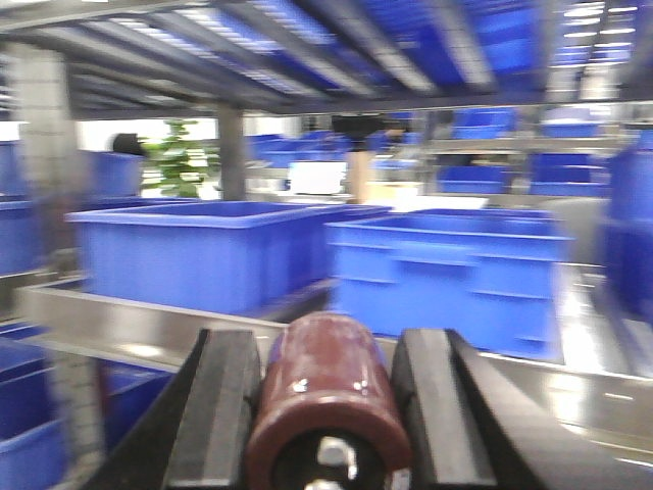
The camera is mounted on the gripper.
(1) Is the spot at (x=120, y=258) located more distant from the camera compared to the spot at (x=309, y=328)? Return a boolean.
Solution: true
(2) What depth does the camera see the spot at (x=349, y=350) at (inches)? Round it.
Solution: The distance from the camera to the spot at (x=349, y=350) is 4 in.
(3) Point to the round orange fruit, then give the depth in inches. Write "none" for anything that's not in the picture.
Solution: none
